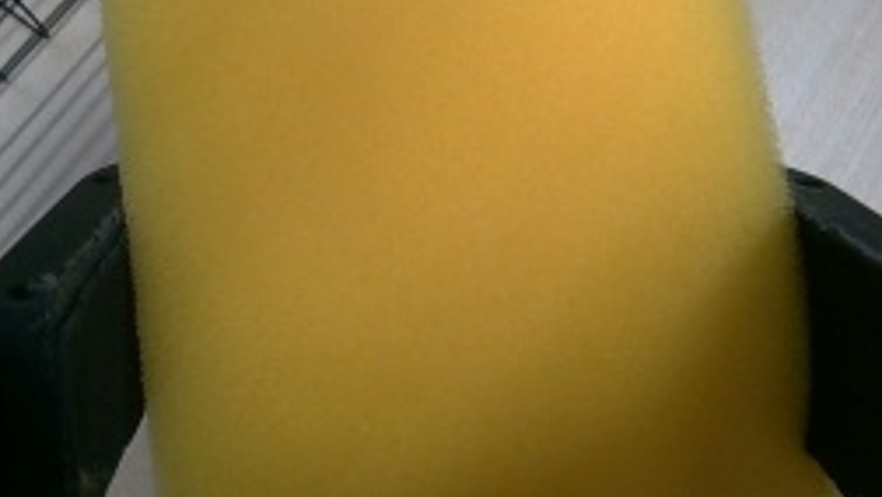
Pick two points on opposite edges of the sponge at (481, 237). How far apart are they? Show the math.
Actual size ~ 6.9 cm
Edges: (139, 278), (786, 202)
Size in pixels = sqrt((786 - 139)**2 + (278 - 202)**2) = 651 px
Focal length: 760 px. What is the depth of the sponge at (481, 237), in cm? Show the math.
Depth = focal length * actual size / size in pixels = 760 * 6.9 / 651 = 8.1 cm
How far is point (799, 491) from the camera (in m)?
0.08
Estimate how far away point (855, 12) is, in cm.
18.7
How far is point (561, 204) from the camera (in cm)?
7.8
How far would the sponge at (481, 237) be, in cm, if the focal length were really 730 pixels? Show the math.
Depth = focal length * actual size / size in pixels = 730 * 6.9 / 651 = 7.7 cm
